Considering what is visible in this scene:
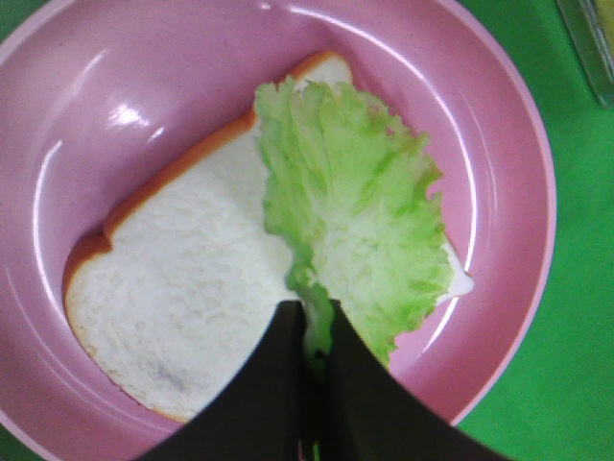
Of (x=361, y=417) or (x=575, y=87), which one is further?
(x=575, y=87)

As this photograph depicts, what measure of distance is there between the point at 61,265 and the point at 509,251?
0.170 metres

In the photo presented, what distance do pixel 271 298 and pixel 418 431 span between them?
10.9 centimetres

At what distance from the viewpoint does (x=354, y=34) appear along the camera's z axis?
0.162 metres

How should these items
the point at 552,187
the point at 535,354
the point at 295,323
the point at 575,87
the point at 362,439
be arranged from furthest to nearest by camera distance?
1. the point at 535,354
2. the point at 575,87
3. the point at 552,187
4. the point at 295,323
5. the point at 362,439

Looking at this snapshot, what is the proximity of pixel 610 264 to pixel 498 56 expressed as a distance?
13.2cm

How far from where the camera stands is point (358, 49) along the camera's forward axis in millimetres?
165

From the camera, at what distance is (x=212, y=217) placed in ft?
0.517

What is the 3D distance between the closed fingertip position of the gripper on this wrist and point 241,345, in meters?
0.061

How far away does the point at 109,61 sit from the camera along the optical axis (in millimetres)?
152

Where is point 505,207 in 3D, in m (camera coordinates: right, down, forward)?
(0.078, -0.001, 0.186)

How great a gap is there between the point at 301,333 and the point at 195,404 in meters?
0.103

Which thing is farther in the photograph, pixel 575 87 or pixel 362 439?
pixel 575 87

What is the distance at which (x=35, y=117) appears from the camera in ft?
0.494

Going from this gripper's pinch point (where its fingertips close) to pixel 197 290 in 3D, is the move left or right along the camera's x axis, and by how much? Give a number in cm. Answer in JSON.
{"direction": "left", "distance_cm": 3.7}

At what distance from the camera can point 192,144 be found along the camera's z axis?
169 mm

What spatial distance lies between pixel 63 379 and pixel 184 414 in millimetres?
47

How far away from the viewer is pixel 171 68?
0.156m

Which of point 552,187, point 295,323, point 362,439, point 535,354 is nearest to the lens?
point 362,439

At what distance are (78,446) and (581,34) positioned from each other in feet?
0.806

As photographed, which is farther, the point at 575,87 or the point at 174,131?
the point at 575,87

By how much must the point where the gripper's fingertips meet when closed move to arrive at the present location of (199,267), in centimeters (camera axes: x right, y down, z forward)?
(-3.6, -1.2, 4.1)

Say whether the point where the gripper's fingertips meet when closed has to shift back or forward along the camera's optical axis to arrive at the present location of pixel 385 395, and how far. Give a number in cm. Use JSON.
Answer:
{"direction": "back", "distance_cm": 4.5}

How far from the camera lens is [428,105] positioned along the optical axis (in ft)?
0.578

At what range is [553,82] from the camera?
191 millimetres

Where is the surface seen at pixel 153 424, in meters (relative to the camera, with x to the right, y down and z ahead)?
(-0.061, 0.087, 0.193)

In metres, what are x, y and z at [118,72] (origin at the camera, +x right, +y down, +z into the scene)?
(-0.060, -0.044, 0.154)
